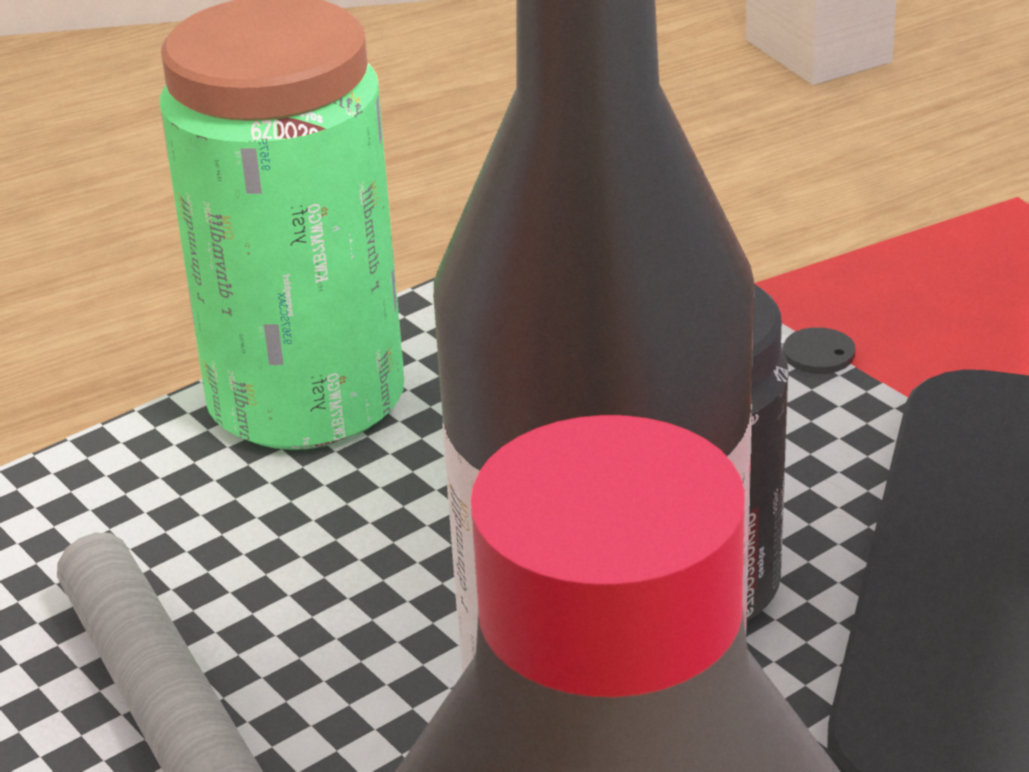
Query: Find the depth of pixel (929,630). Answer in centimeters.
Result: 66 cm
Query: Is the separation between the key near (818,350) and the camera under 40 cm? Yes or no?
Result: no
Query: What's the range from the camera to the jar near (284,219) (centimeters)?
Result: 71 cm
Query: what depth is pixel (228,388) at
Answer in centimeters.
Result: 76 cm
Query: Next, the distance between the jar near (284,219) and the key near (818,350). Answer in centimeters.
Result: 22 cm
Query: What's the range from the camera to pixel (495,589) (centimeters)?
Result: 23 cm
